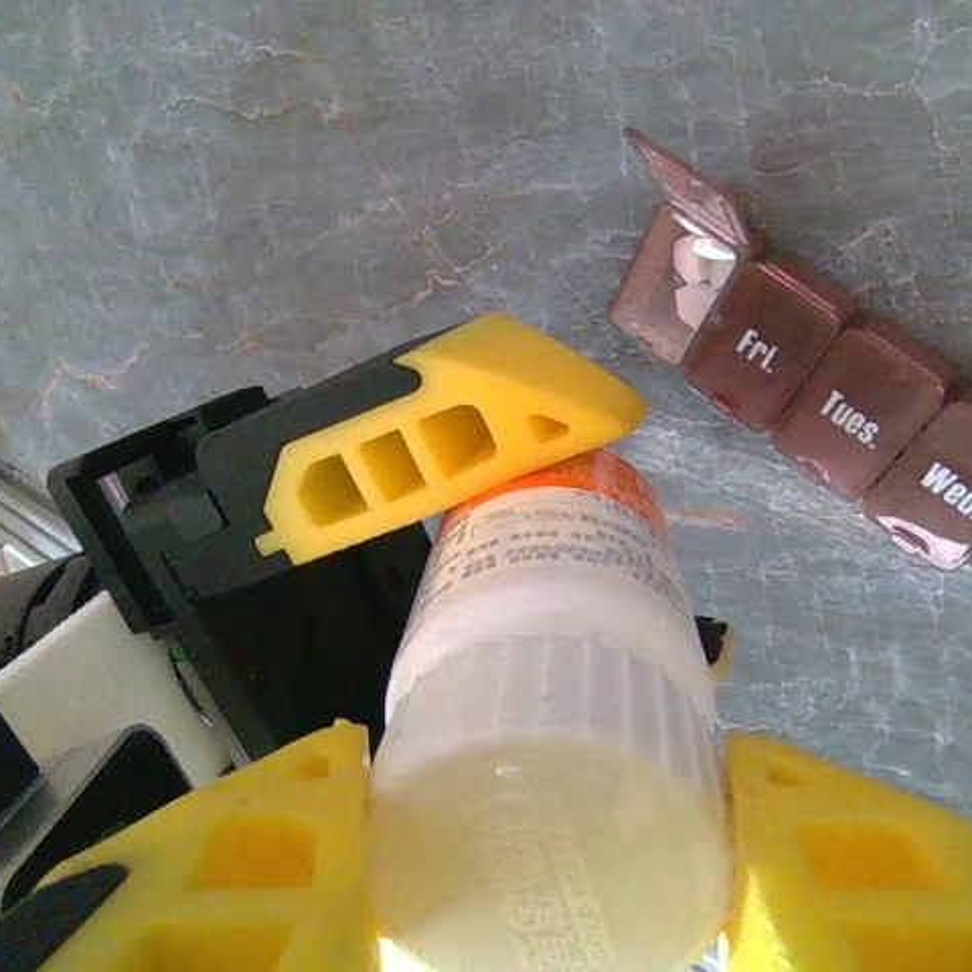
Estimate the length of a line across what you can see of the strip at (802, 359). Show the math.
Real size ≈ 4.1 cm
Endpoints: (754, 427), (852, 291)
Size in pixels = √((852 - 754)² + (427 - 291)²) = 168 px
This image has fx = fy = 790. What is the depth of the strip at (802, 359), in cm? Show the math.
Depth = focal length · real size / size in pixels = 790 · 4.1 / 168 = 19.3 cm
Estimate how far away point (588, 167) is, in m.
0.229
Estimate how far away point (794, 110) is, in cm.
19.2
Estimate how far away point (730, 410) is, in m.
0.209
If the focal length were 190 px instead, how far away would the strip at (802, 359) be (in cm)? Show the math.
Depth = focal length · real size / size in pixels = 190 · 4.1 / 168 = 4.6 cm
